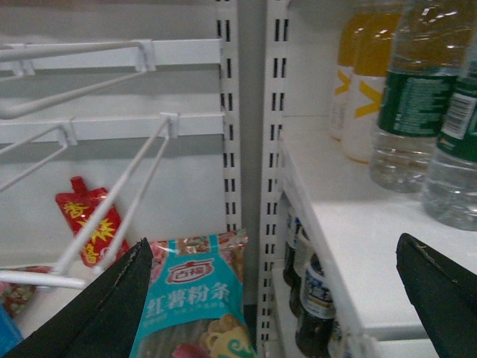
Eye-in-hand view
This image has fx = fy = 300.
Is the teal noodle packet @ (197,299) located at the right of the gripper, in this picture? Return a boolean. False
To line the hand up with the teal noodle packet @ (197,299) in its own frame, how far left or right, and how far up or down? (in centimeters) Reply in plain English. To center the teal noodle packet @ (197,299) on the tool axis, the gripper moves 7.5cm left and 28.7cm down.
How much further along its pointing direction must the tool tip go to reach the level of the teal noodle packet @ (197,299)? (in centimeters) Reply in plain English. The along-axis distance from the fingertips to the teal noodle packet @ (197,299) works out to 21.4cm.
